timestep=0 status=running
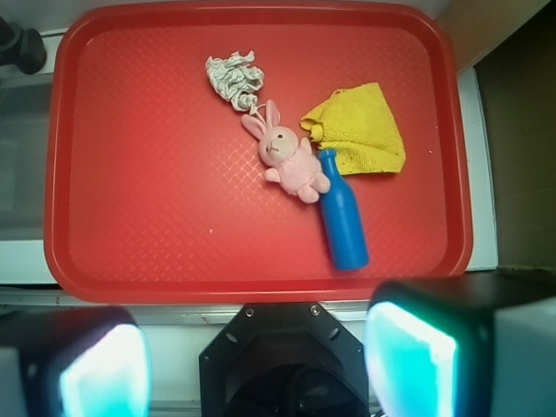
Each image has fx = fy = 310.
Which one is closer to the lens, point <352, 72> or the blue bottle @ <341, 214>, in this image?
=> The blue bottle @ <341, 214>.
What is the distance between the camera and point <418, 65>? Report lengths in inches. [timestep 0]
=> 12.9 inches.
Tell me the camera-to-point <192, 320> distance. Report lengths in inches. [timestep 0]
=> 11.1 inches.
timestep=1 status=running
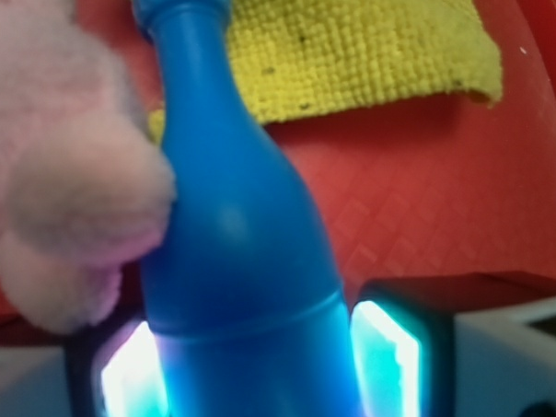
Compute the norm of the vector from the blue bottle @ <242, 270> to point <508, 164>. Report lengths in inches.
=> 3.6 inches.
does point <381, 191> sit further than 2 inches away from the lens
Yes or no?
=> Yes.
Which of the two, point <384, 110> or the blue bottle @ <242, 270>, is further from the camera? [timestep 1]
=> Point <384, 110>.
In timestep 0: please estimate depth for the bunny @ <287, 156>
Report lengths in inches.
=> 10.7 inches.
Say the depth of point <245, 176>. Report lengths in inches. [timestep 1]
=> 1.7 inches.
